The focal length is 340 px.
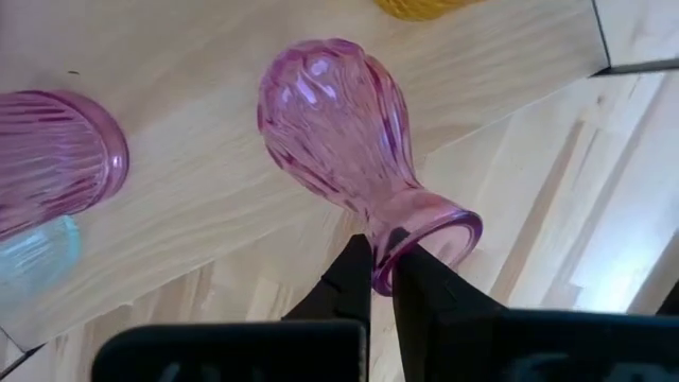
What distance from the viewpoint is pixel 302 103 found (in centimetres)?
12.7

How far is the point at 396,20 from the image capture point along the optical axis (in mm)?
180

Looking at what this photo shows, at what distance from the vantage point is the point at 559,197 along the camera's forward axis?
0.256m

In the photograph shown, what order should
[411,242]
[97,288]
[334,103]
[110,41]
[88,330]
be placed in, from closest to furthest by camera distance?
1. [411,242]
2. [334,103]
3. [110,41]
4. [97,288]
5. [88,330]

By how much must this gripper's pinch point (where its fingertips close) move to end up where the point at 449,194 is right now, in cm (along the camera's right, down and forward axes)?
(6.5, -1.5, 14.4)

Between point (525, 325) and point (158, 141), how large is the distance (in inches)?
8.05

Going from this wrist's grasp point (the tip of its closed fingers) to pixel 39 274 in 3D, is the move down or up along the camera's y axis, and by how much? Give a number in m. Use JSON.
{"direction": "down", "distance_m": 0.027}

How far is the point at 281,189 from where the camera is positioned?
0.666 ft

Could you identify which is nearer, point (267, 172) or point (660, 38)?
point (267, 172)

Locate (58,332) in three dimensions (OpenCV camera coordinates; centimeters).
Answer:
(-19.0, 9.4, 22.6)

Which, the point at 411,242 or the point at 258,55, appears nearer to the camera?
the point at 411,242

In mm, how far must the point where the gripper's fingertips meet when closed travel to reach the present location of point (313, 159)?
41

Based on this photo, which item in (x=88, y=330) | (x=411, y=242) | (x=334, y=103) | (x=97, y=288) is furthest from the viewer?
(x=88, y=330)

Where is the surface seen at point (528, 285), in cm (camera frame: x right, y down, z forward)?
(14.7, 7.7, 27.5)

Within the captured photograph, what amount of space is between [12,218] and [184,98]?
0.092m

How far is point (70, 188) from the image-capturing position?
0.155 m

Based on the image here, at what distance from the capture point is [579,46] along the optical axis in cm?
18.6

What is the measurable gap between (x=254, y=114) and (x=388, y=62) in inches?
3.11

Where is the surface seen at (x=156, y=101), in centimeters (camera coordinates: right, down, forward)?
(-10.4, -4.9, 18.7)

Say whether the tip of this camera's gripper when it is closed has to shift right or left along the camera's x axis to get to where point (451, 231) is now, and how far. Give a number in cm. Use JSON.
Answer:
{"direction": "right", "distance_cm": 2.1}

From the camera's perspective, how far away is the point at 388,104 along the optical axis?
0.414 ft

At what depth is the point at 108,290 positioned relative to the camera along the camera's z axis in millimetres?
218

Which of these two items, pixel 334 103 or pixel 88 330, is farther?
pixel 88 330

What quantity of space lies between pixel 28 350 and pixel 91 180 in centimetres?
15.3

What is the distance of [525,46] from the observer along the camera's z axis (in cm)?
18.5

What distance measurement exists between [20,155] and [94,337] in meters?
0.214
